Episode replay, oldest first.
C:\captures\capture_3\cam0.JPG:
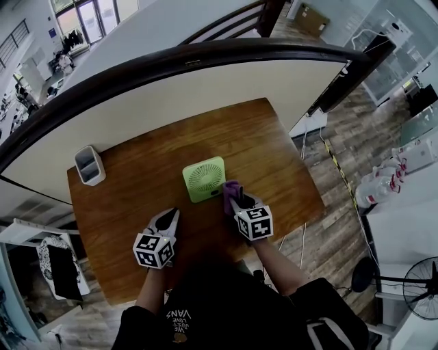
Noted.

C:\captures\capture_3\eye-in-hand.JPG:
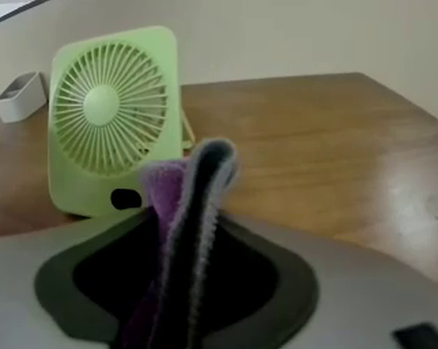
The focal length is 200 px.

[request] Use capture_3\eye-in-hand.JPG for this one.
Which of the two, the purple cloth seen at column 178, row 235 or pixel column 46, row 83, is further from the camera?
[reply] pixel column 46, row 83
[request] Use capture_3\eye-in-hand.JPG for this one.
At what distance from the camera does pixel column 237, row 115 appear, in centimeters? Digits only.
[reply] 30.4
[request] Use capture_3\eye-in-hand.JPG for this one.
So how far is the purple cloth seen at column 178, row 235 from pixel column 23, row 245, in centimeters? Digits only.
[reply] 5.8
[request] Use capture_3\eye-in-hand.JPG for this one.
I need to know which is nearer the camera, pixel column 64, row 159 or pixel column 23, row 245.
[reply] pixel column 23, row 245
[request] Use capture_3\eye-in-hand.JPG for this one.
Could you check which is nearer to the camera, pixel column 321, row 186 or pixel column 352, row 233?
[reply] pixel column 352, row 233
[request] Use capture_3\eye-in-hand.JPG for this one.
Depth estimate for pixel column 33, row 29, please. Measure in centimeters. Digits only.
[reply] 28.9
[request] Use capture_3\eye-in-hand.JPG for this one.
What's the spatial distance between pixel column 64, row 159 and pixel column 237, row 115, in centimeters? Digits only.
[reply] 23.7
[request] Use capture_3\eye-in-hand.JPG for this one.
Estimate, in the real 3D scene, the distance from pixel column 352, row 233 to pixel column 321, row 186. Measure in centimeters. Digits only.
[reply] 5.3
